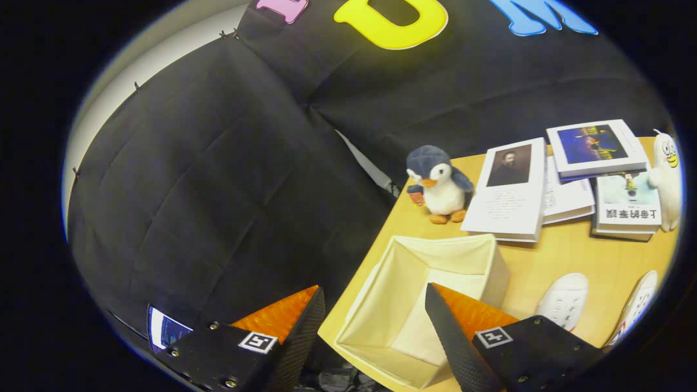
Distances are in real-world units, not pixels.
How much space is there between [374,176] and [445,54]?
2.825ft

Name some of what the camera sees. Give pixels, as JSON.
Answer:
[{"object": "worktop", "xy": [555, 264]}]

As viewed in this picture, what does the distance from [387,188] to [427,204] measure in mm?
727

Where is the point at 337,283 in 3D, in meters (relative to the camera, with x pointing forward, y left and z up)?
(1.046, 0.071, -0.529)

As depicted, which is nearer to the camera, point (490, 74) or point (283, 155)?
point (490, 74)

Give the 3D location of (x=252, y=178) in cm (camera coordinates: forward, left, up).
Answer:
(87.4, 42.4, 8.9)

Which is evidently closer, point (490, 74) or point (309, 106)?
point (490, 74)

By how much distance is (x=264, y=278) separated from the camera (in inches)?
33.60

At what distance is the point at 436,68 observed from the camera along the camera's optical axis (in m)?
0.507

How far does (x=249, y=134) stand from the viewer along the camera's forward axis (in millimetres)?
859

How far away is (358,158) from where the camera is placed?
1.178 m

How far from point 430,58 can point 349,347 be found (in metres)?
0.848

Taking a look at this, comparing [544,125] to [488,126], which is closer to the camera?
[544,125]

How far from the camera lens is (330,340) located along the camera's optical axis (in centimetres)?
49.3

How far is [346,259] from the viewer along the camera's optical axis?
3.554ft

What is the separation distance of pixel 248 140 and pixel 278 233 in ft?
1.641

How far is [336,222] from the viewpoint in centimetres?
106.7

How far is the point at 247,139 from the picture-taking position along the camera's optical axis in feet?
2.810
